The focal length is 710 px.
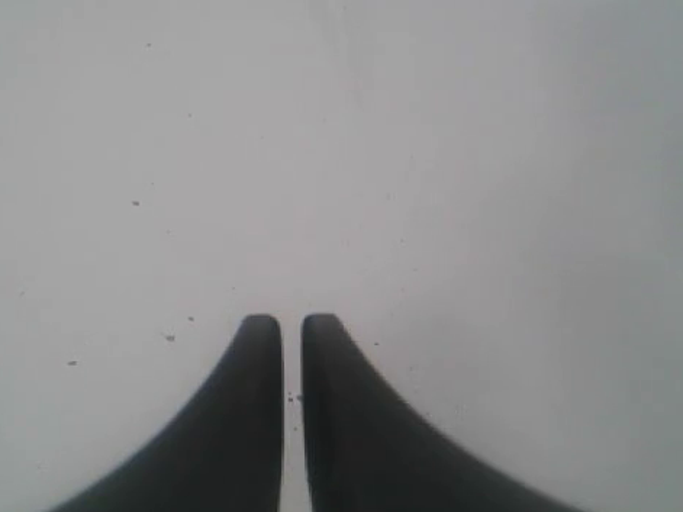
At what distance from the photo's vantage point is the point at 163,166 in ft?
2.16

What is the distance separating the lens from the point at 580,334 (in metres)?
0.72

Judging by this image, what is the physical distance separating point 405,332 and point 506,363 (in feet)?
0.34

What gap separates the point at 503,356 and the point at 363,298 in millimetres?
147

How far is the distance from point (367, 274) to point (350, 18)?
0.822 feet

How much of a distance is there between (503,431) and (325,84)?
37.5cm

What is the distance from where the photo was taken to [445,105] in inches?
27.41

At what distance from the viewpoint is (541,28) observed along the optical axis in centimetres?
70.7

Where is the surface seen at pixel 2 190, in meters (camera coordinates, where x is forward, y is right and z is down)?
(0.636, -0.311, -0.059)

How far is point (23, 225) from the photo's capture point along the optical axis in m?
0.64

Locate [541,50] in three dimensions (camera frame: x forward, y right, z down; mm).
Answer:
(707, 196, -203)

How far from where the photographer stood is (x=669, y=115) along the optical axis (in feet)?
2.38

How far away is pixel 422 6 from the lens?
0.69 meters

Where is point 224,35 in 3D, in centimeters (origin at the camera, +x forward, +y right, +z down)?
(66.9, -11.3, -21.2)

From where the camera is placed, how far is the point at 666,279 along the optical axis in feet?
2.40

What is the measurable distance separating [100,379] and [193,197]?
184 mm

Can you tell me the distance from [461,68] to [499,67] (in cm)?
3.7

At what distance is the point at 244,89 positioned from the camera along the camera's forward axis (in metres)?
0.67
